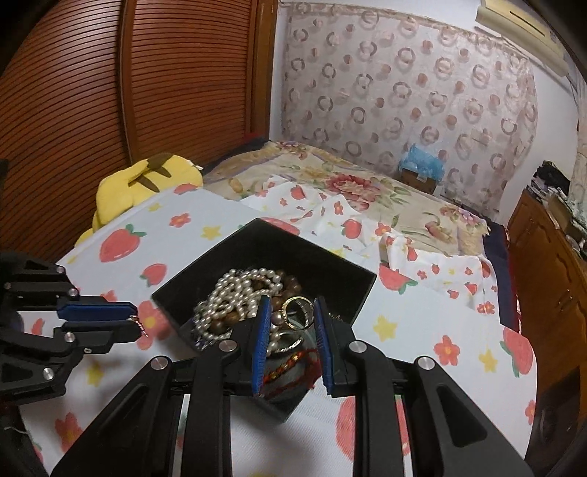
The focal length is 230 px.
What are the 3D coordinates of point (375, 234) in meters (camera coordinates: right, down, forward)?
(0.277, -0.043, 0.719)

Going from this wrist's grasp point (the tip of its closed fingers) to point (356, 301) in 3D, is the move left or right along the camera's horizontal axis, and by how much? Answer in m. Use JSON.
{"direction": "right", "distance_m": 0.049}

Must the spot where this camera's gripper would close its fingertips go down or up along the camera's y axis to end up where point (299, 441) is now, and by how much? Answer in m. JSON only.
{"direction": "down", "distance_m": 0.106}

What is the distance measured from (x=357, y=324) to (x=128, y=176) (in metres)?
0.681

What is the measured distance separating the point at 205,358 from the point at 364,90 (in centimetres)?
205.3

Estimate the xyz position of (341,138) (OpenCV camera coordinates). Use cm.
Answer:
(44.1, -99.2, 184.8)

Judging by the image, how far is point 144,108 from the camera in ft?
1.953

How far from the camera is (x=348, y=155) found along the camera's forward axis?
191.4 cm

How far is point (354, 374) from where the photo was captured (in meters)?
0.066

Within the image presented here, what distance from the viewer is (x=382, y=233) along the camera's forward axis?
0.715m

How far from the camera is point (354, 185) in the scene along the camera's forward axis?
1.068 m

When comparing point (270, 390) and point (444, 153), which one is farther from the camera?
point (444, 153)

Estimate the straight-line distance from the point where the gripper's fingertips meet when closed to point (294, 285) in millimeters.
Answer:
79

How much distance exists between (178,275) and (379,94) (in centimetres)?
197.7

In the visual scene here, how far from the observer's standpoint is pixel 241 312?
0.554 ft

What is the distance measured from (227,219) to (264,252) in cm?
11.7

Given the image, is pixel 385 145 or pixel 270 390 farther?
pixel 385 145

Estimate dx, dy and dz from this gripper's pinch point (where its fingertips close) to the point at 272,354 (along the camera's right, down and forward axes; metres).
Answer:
(-0.017, 0.051, 0.042)

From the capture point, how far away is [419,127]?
1440 millimetres

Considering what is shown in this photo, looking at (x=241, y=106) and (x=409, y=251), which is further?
(x=241, y=106)

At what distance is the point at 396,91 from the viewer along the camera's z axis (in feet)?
4.449

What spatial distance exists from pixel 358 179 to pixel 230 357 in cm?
117.1

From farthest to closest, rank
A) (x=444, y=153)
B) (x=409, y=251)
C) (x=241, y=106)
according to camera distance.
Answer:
(x=444, y=153)
(x=241, y=106)
(x=409, y=251)

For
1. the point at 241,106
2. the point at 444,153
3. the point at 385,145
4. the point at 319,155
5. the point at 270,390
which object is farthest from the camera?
the point at 385,145

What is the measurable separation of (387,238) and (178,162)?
27.14 inches

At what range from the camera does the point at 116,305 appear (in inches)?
4.29

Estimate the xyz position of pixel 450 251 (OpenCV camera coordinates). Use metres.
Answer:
(0.629, 0.014, 0.742)
